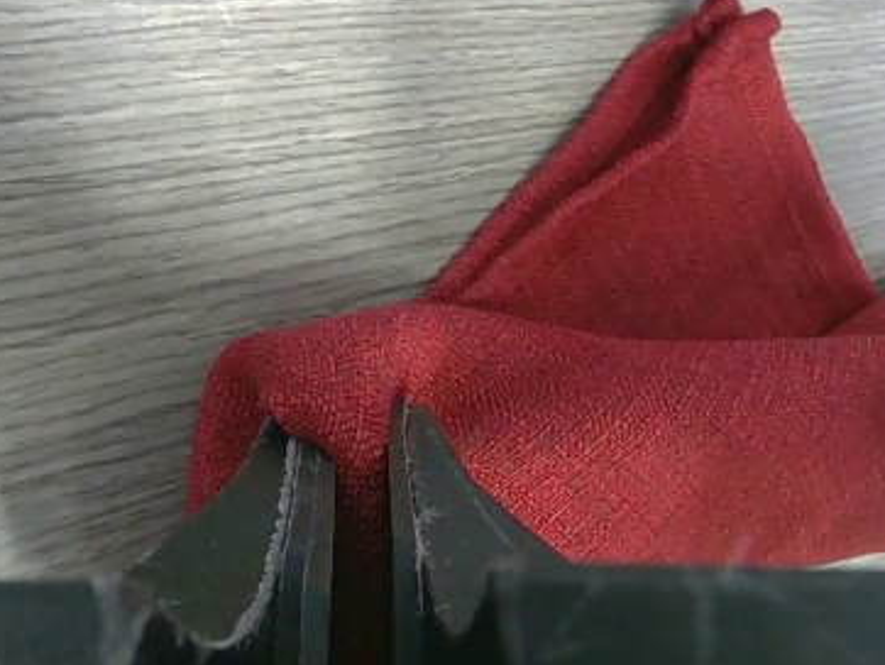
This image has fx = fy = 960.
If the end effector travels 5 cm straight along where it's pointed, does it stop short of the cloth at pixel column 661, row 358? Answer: No.
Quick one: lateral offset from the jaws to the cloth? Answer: Should be 5.6 cm to the right.
